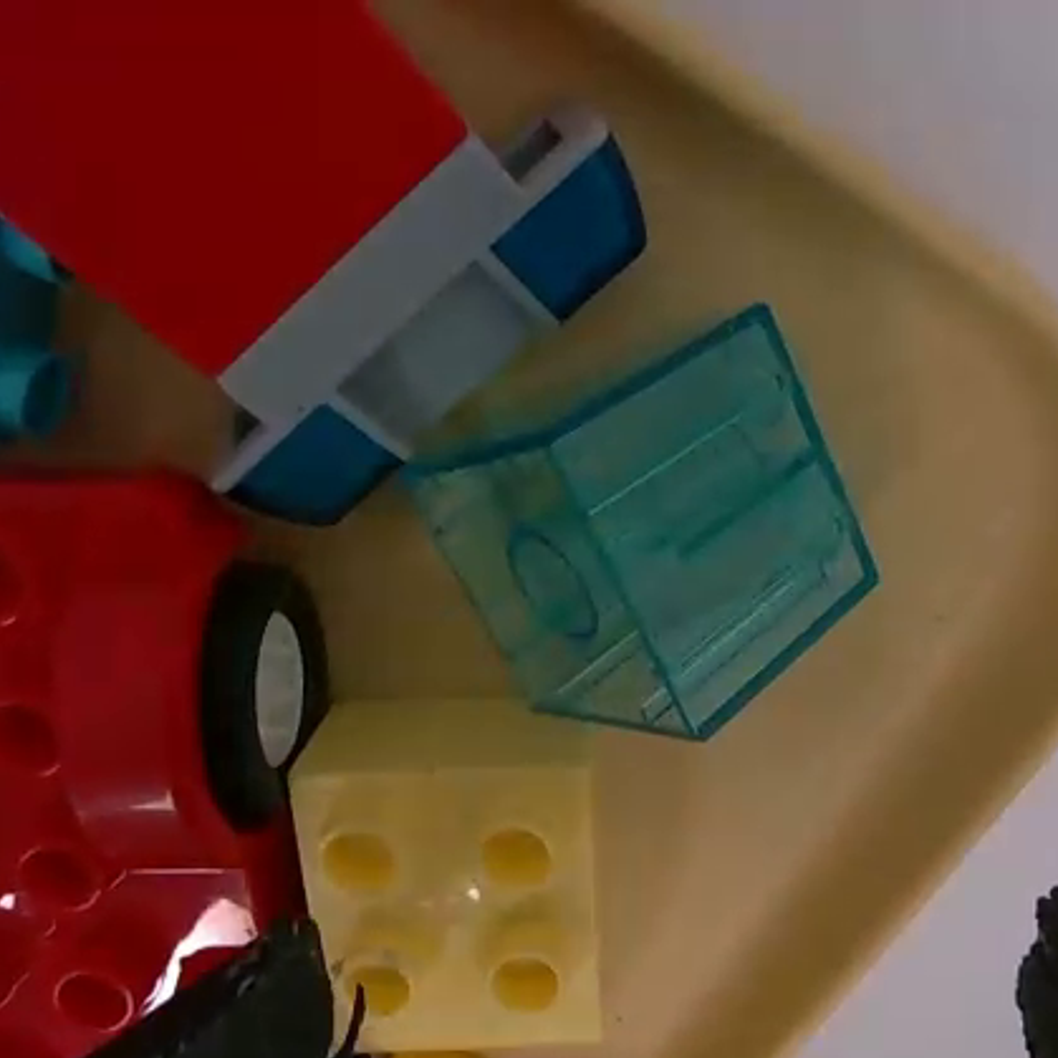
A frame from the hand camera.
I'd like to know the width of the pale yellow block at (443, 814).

Approximately 1.2 in.

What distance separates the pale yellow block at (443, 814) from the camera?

The pale yellow block at (443, 814) sits about 4.1 in away.

